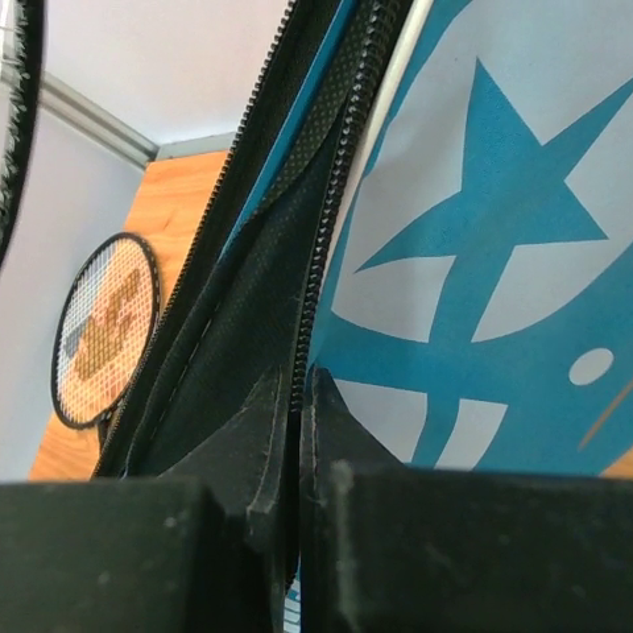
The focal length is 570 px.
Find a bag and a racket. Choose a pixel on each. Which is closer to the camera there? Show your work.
Bag: pixel (530, 207), depth: about 15.4 cm
Racket: pixel (111, 310), depth: about 64.1 cm
Depths: 15.4 < 64.1
Answer: bag
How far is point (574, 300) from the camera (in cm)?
18.0
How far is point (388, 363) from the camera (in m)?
0.162
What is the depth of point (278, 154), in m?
0.118
